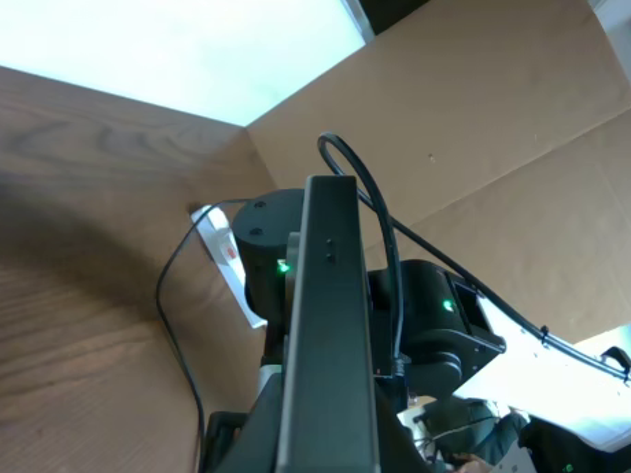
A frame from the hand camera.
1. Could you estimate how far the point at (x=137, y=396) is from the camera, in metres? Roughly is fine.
0.45 metres
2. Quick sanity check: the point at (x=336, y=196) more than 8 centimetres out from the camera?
Yes
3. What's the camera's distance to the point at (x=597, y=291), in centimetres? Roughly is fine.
92 centimetres
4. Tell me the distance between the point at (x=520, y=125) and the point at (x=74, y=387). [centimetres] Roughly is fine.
91 centimetres
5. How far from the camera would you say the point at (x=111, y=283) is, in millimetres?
500 millimetres
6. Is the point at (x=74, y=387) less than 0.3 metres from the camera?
No
